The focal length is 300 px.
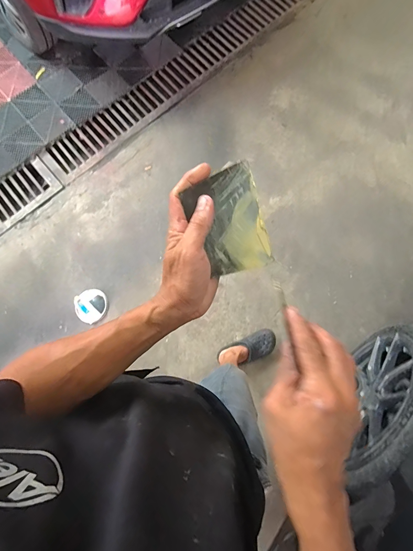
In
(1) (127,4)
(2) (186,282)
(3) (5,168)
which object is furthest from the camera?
(3) (5,168)

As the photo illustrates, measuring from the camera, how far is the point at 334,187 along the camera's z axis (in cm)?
151.1

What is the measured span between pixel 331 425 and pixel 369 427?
771mm

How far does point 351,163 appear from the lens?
5.093 ft

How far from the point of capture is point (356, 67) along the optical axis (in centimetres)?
170.0

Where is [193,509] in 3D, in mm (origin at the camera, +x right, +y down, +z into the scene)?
(-12, 208, 268)

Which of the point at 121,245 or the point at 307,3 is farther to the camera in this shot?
the point at 307,3

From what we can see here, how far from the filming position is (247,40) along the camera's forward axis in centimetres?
181.6

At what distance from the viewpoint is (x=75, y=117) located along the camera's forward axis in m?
1.697

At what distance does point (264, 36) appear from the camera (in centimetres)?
180.5

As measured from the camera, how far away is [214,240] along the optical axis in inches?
13.49

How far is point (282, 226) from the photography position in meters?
1.464

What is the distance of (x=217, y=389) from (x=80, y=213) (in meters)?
1.194

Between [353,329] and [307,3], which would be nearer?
[353,329]

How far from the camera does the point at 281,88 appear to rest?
1.698 m

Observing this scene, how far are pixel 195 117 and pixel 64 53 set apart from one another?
880 mm

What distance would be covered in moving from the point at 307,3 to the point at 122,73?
1.210m

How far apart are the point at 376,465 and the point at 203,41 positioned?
2.191m

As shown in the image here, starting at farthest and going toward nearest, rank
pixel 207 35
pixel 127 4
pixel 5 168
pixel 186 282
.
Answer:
pixel 207 35
pixel 5 168
pixel 127 4
pixel 186 282

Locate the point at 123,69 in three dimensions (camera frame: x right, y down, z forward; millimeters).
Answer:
(-483, -1196, 1749)

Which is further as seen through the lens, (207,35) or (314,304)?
(207,35)

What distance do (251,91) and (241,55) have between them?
278 millimetres

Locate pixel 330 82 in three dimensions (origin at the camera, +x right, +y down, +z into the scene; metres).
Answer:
(0.694, -1.078, 1.684)
